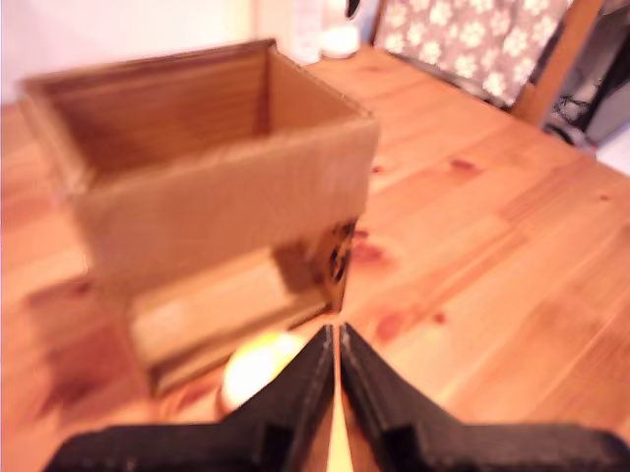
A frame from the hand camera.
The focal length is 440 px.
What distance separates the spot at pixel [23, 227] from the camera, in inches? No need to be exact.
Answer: 15 inches
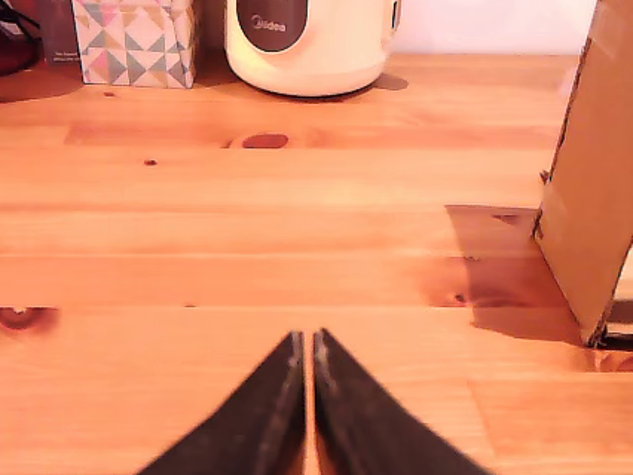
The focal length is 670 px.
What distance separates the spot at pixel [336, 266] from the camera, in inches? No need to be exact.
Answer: 15 inches
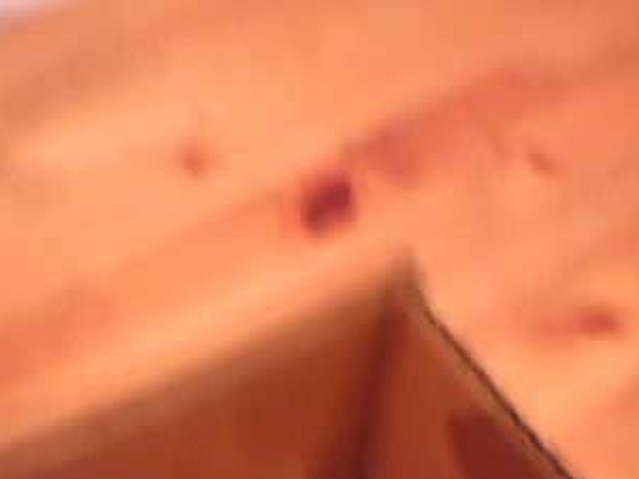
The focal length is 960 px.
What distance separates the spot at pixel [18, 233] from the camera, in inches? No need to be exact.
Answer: 18 inches
